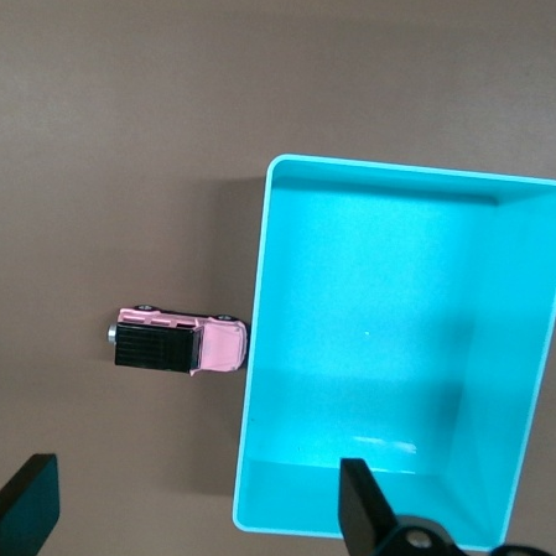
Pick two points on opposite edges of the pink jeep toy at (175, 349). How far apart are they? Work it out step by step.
True size ≈ 5.6 cm
Edge pixels: (173, 369), (180, 313)
Size in the image = √((180 - 173)² + (369 - 313)²) = 56 px
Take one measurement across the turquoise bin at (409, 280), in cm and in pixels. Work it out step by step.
True size ≈ 25.9 cm
Edge pixels: (251, 340), (543, 369)
Size in the image = √((543 - 251)² + (369 - 340)²) = 293 px
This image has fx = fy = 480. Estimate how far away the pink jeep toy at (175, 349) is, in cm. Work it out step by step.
Distance = focal length · true size / size in the image = 480 · 5.6 / 56 = 48.0 cm
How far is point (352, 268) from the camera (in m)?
0.479
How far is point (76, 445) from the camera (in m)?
0.516
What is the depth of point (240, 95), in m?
0.451
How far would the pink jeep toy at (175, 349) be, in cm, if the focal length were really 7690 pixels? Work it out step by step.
Distance = focal length · true size / size in the image = 7690 · 5.6 / 56 = 769.0 cm
